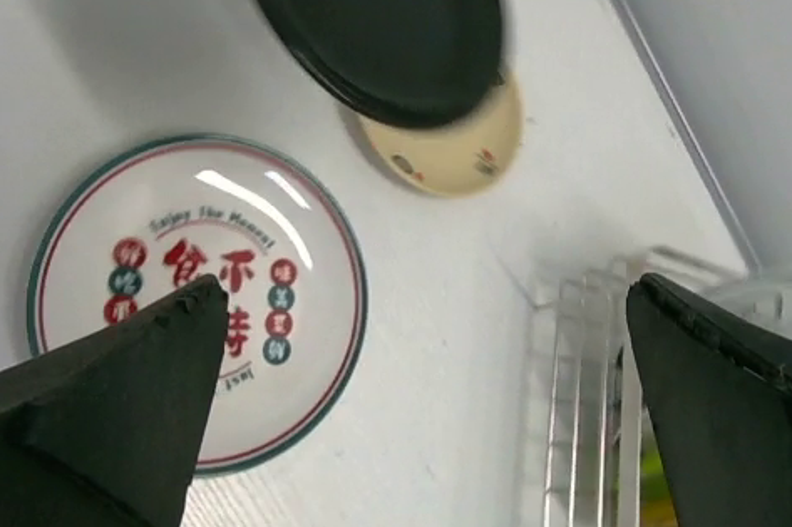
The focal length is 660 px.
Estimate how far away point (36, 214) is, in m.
0.315
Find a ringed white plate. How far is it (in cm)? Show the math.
Pixel: (185, 208)
Opposite edges: (73, 192), (344, 386)
Apparent size = √((344 − 73)² + (386 − 192)²) = 333 px
Real size ≈ 17.5 cm
Depth = focal length × real size / apparent size = 660 × 17.5 / 333 = 34.7 cm
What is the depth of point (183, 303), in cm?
12.2
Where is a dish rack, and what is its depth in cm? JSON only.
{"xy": [586, 514], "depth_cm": 48.1}
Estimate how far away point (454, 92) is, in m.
0.303
